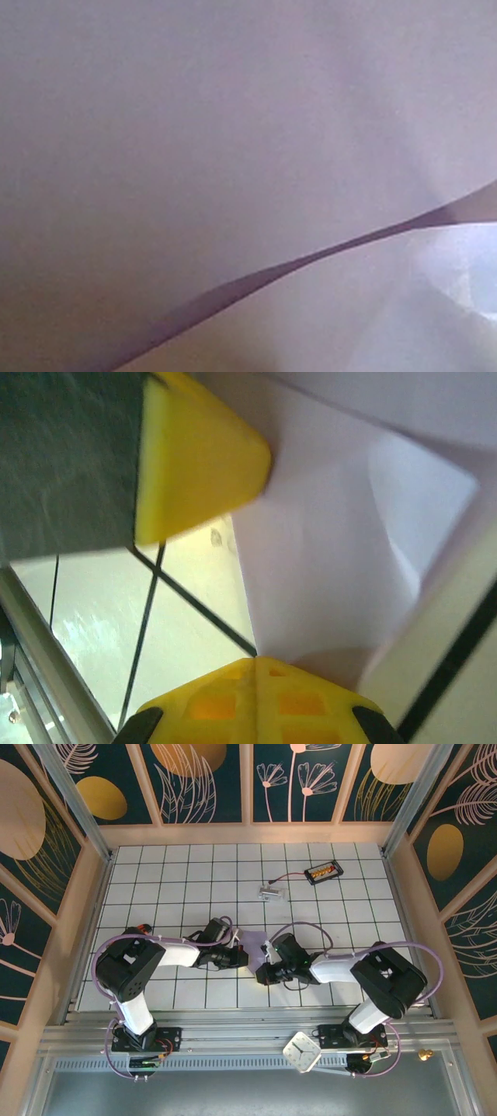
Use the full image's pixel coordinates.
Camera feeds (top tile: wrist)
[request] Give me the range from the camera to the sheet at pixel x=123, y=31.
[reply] Approximately 2.8 inches
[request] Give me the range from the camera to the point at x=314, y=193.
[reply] Approximately 3.6 inches
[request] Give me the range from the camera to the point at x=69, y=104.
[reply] Approximately 2.7 inches
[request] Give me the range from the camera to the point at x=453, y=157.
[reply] Approximately 4.3 inches
